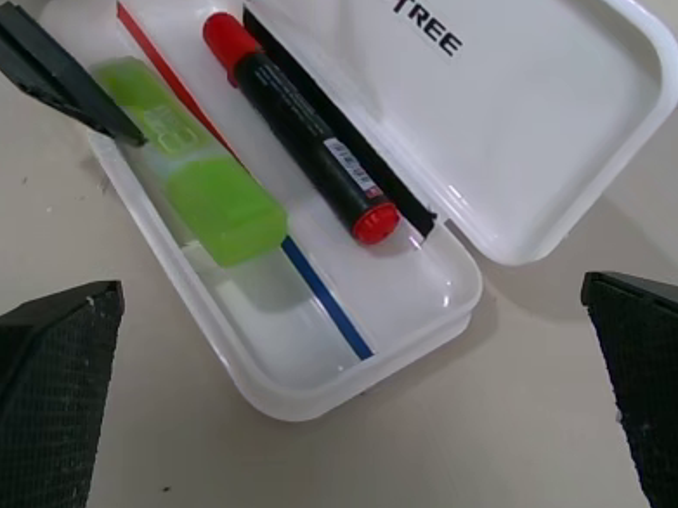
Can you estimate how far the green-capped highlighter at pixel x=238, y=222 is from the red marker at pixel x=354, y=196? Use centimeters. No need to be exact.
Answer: Approximately 4 centimetres.
